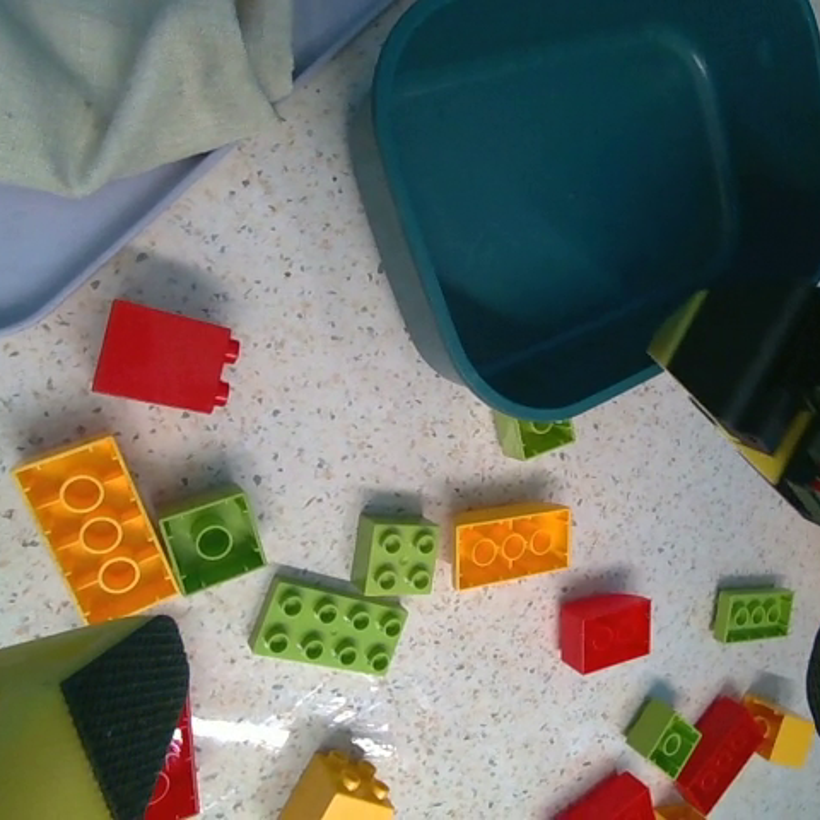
- Is a small leftward camera yaw a good way to centre the lavender dish near (41,257)?
- Yes
- Does the right side of the frame lie nearer to the lavender dish near (41,257) than the left side does?
- No
